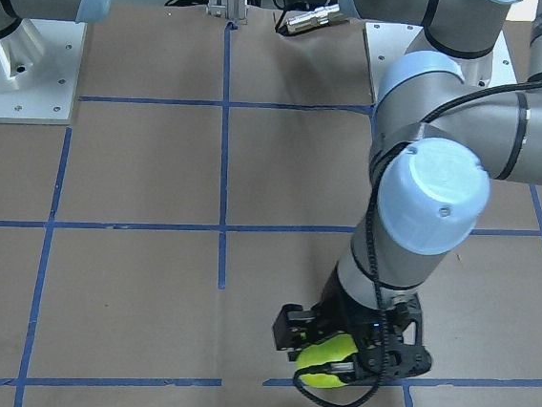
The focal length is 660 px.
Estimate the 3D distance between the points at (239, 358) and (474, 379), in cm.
30.9
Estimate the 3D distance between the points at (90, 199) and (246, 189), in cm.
23.3
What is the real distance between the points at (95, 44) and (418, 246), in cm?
86.4
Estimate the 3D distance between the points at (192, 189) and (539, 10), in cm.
56.2
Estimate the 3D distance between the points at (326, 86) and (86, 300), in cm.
53.4
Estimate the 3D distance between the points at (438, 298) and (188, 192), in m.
0.397
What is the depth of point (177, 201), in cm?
99.3
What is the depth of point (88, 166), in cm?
101.7
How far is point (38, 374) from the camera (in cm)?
84.6
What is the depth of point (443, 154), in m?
0.490
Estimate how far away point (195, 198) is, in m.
0.993
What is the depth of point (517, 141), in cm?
54.6
